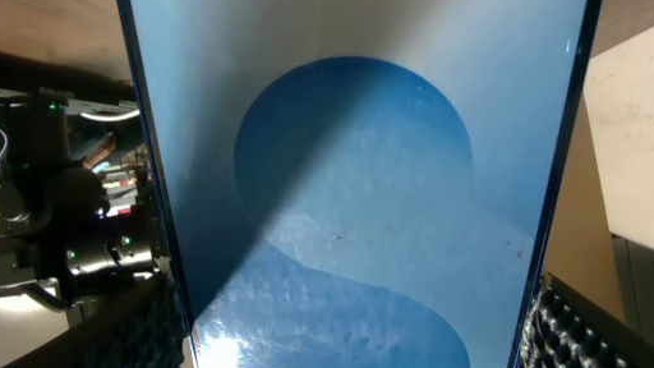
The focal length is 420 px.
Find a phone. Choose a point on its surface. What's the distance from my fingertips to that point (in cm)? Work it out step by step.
Where the fingertips would meet: at (352, 290), depth ≈ 9.5 cm
Phone: at (360, 42), depth ≈ 6.5 cm
Ahead = object depth − fingertip depth = 6.5 − 9.5 = -3.0 cm
Right of the fingertips ≈ 0.2 cm
Down from the fingertips ≈ -4.9 cm
Straight-line distance = √(ahead² + right² + down²) = √((-3.0)² + 0.2² + (-4.9)²) = 5.7 cm
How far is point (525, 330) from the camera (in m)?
0.087
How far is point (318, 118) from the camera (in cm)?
6.9
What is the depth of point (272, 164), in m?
0.073
